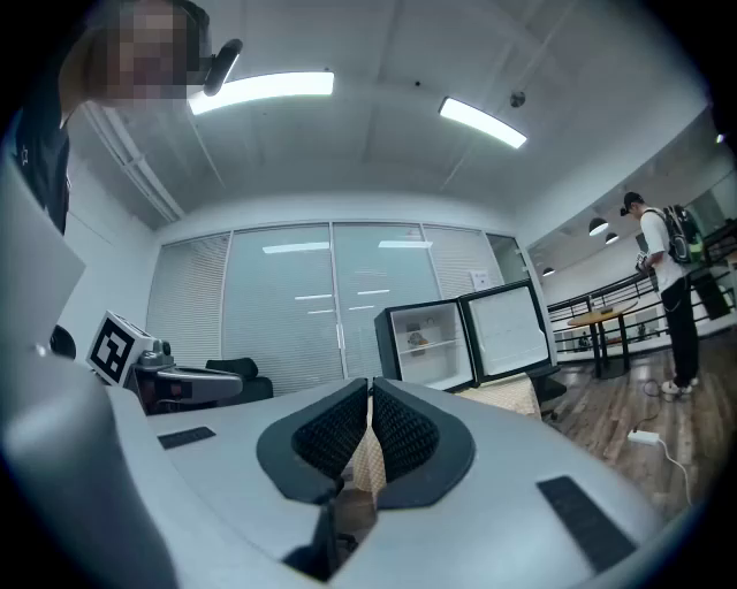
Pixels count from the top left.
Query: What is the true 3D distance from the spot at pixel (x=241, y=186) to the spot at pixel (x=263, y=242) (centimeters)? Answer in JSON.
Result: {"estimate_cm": 101.1}
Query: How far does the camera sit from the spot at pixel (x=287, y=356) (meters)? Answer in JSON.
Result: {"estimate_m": 1.342}
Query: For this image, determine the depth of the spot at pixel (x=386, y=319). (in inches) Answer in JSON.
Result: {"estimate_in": 32.5}
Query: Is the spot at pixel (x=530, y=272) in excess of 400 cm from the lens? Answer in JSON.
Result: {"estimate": false}
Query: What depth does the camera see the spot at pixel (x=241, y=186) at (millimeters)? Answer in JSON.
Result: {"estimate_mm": 1724}
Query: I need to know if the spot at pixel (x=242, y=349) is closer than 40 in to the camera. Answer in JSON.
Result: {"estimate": false}
